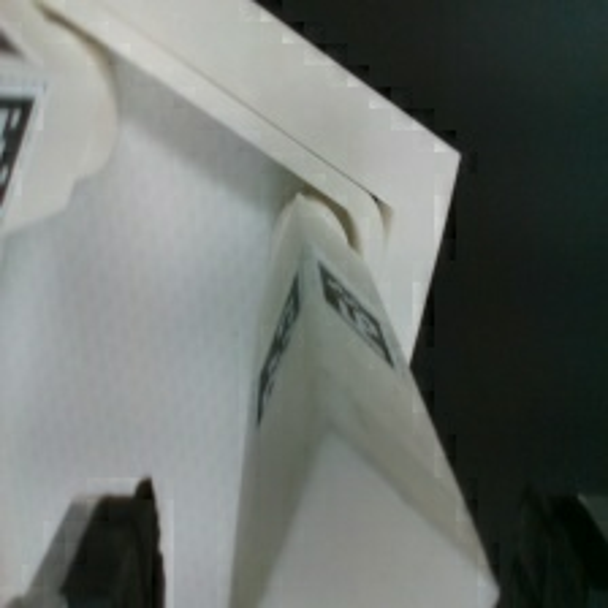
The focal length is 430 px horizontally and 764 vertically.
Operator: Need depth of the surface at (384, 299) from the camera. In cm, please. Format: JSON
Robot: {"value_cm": 17.5}
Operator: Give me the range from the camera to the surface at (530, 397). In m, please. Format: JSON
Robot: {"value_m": 0.216}
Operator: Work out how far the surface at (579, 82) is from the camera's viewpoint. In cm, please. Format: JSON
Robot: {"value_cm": 19.9}
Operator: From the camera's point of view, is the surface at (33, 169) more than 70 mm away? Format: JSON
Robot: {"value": true}
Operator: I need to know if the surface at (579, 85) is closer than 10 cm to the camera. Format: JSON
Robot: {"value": false}
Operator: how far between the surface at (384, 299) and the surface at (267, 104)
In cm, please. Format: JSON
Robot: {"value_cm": 6.4}
